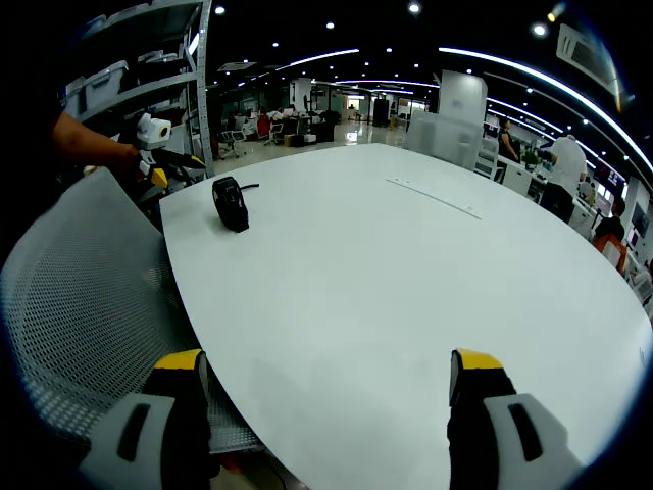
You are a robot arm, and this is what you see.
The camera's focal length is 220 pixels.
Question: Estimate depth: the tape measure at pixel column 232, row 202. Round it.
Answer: 34 centimeters.

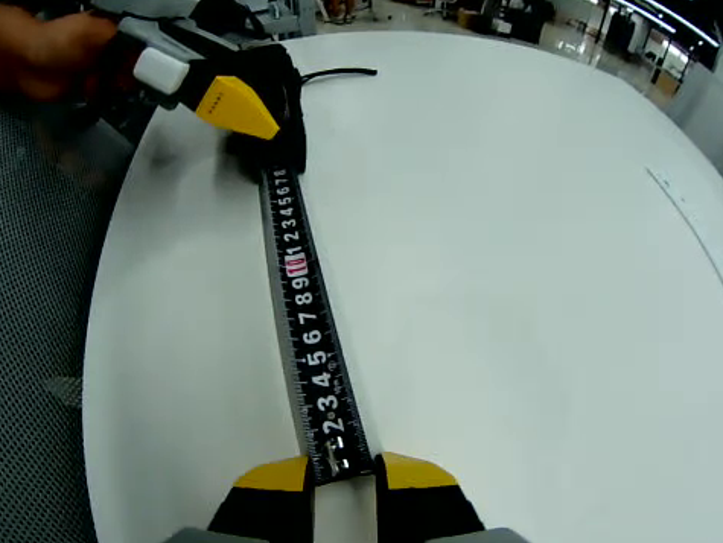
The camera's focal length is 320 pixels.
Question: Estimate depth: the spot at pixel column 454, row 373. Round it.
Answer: 14 centimeters.

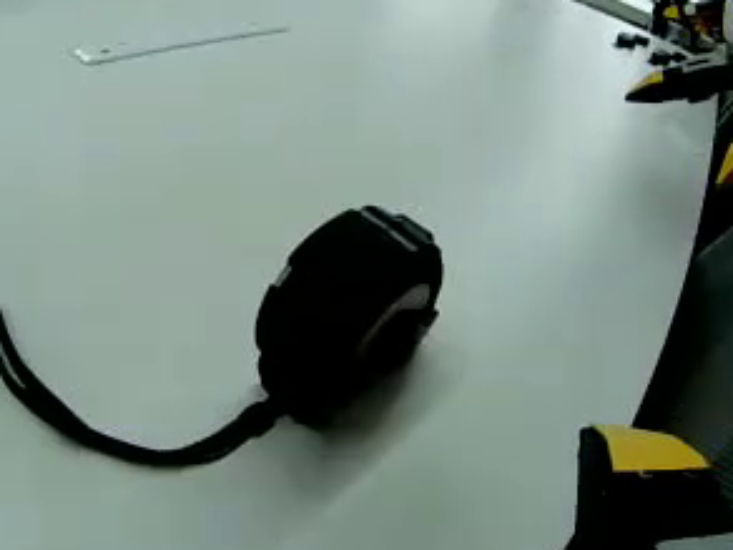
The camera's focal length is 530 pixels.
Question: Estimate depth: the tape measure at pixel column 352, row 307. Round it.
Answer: 20 centimeters.

